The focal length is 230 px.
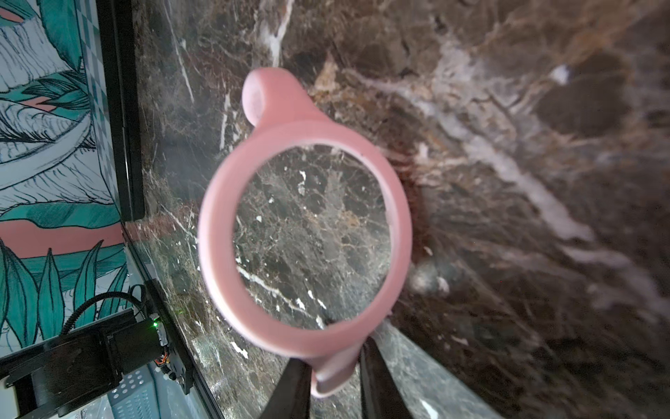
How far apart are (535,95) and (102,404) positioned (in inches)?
33.75

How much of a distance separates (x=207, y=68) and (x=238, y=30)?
0.153ft

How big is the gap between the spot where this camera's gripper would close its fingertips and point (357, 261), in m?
0.036

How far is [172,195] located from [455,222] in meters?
0.298

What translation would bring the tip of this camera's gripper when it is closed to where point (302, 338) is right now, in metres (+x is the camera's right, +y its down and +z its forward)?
(-0.010, -0.014, -0.021)

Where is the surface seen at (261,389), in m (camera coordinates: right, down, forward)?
(-0.061, 0.140, 0.203)

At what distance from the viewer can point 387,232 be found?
97 millimetres

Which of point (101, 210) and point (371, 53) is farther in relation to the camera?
point (101, 210)

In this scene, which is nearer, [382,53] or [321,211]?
[382,53]

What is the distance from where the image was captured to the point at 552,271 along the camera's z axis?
65 mm

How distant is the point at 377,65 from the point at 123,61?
33.4 cm

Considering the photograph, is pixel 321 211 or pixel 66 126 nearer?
pixel 321 211

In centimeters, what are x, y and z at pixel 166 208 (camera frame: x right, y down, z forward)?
(-20.8, -0.8, 29.6)

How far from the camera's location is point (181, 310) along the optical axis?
1.085ft

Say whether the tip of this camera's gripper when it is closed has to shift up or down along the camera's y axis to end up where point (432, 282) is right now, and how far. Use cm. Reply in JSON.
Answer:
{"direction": "up", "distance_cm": 2.7}

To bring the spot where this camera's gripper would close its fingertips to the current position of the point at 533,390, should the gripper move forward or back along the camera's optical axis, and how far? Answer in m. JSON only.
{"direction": "back", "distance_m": 0.022}

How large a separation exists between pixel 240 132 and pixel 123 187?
299mm

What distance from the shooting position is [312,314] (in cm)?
13.9

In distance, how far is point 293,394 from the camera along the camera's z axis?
0.215ft

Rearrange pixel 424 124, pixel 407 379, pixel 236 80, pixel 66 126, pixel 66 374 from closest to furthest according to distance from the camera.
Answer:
1. pixel 424 124
2. pixel 407 379
3. pixel 236 80
4. pixel 66 374
5. pixel 66 126

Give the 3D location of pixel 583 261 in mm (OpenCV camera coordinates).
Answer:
(66, 11, 61)

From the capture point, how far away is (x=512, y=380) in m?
0.077

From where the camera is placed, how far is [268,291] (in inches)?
6.58

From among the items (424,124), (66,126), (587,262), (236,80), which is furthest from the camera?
(66,126)

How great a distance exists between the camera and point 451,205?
0.080m

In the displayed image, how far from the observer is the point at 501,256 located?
7.3 cm

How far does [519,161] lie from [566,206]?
1.5 cm
